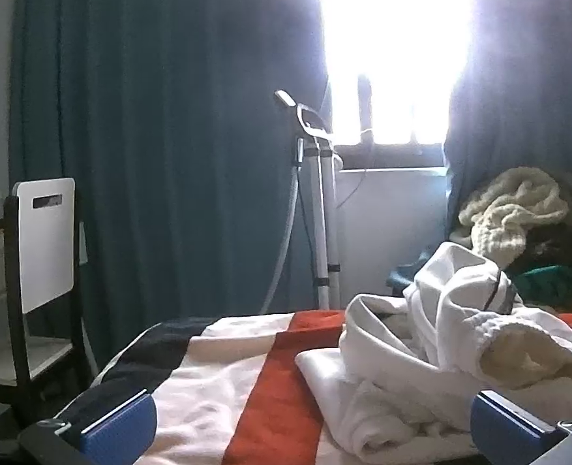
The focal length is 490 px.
- what's the gap in depth from the spot at pixel [52, 464] to the spot at pixel [115, 137]
Measure in m. Tell me briefly.
- My estimate is 1.82 metres.
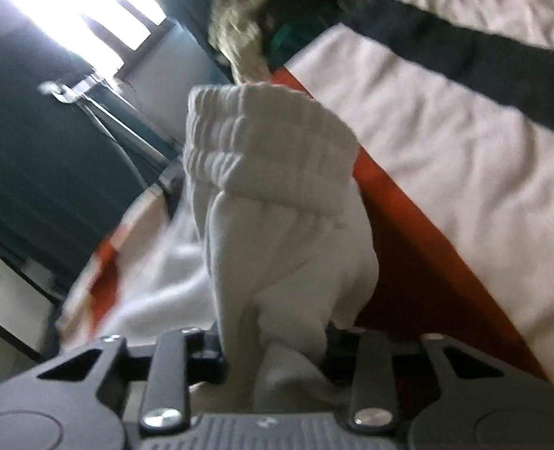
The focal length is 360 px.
- what's the gap in depth from the spot at pixel [420, 242] to the spot at pixel [87, 18]
Measure in m. Tell me briefly.
- My estimate is 1.16 metres.
